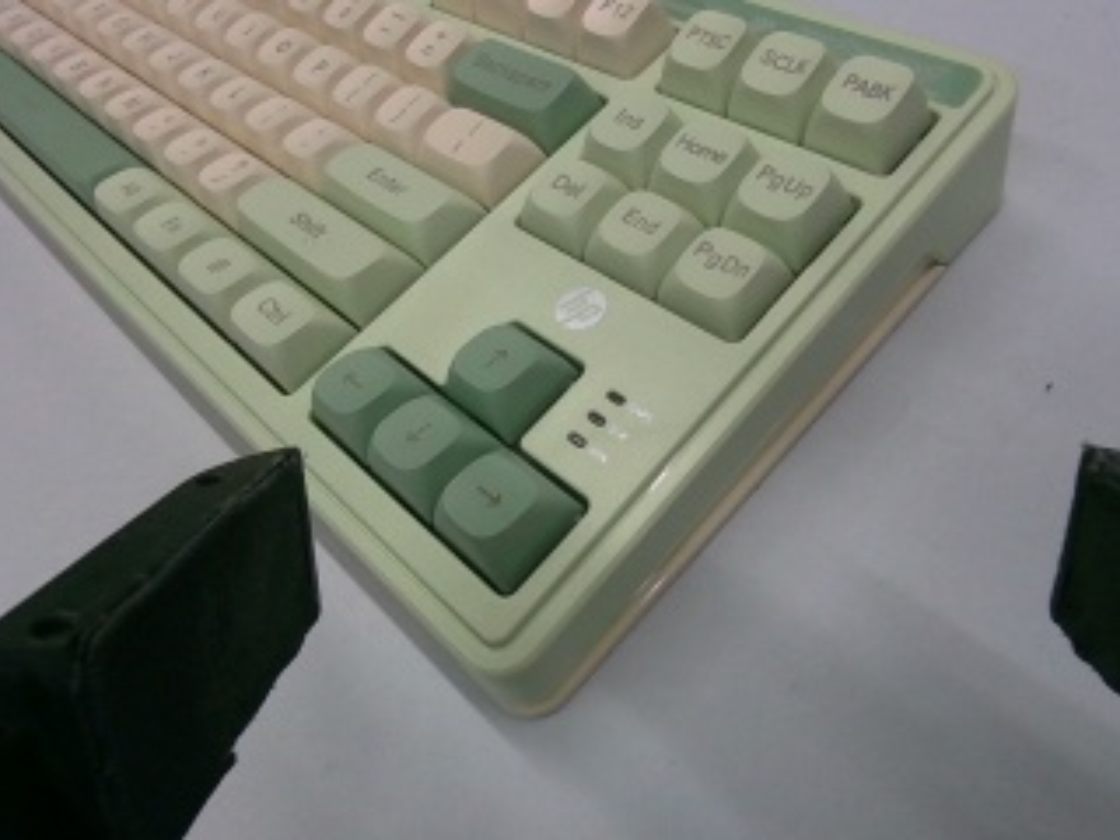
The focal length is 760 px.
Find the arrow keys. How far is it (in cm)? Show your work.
Position in the image: (449, 449)
Edge pixels: (389, 487), (459, 414)
Span in pixels = √((459 - 389)² + (487 - 414)²) = 101 px
Actual span ≈ 1.7 cm
Distance from the camera = focal length × actual span / span in pixels = 760 × 1.7 / 101 = 12.8 cm
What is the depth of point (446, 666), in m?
0.13
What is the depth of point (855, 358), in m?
0.15
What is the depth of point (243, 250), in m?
0.16
